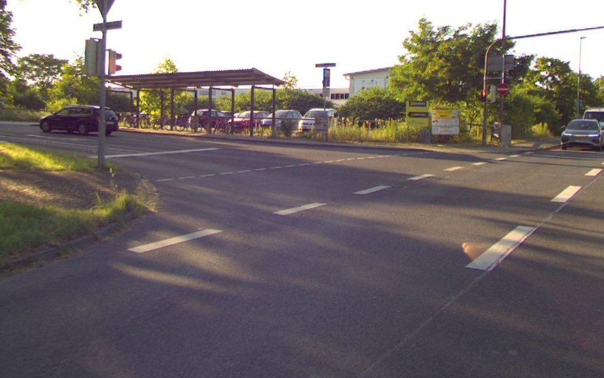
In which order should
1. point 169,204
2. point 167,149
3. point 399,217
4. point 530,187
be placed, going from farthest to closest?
point 167,149, point 530,187, point 169,204, point 399,217

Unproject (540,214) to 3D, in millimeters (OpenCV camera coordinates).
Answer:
(3674, 355, 9409)

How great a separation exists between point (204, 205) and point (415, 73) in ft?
84.6

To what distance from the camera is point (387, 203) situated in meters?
10.1

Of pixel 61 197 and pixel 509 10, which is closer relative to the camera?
pixel 61 197

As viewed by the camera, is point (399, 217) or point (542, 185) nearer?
point (399, 217)

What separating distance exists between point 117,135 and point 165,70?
1391 centimetres

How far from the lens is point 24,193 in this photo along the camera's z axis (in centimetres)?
914

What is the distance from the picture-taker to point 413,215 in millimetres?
9035

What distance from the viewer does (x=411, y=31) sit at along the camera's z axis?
117 feet

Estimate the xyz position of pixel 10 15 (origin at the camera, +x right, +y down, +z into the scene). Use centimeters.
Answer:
(-2699, -1533, 4995)

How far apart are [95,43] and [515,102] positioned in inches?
1340

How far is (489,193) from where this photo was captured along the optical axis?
1170 cm

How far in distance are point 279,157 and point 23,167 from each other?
8.55 m

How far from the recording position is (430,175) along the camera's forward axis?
47.8ft

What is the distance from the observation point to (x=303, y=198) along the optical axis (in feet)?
35.0

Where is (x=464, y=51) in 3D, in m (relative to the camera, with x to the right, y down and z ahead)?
(9.65, -7.88, 34.68)

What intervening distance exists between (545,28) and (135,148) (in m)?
20.5

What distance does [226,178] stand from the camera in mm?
13124

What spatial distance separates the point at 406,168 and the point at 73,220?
35.7 ft

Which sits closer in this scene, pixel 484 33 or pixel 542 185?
pixel 542 185

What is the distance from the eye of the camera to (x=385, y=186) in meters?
12.5

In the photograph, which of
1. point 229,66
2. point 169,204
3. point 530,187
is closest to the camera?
point 169,204
